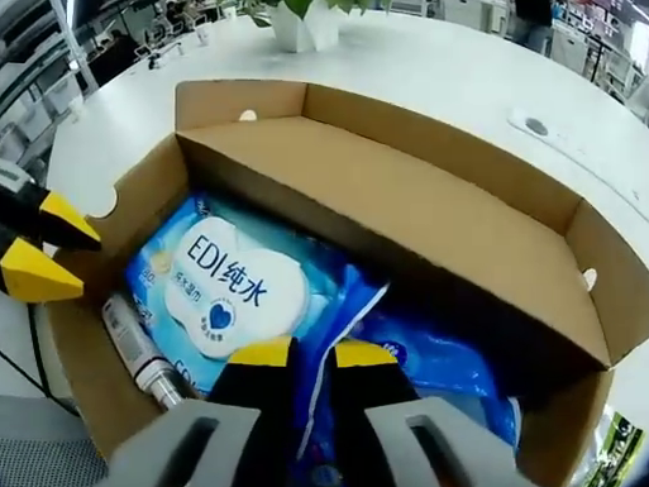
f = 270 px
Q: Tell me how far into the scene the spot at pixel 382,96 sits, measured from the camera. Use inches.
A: The camera sees the spot at pixel 382,96 at a depth of 12.4 in.
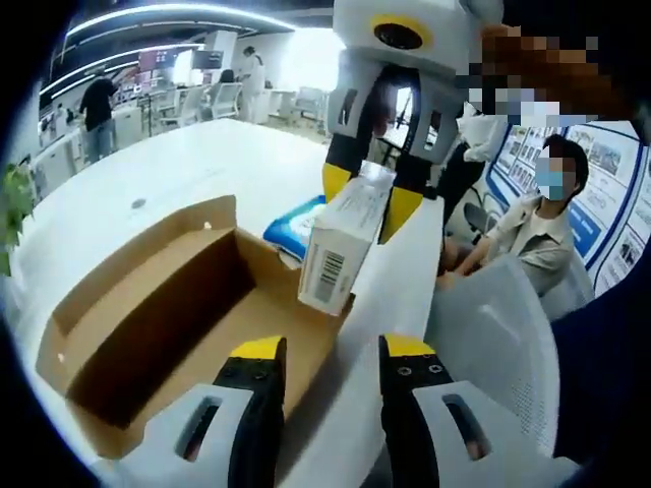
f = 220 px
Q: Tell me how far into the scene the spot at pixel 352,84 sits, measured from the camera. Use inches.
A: The camera sees the spot at pixel 352,84 at a depth of 4.5 in.
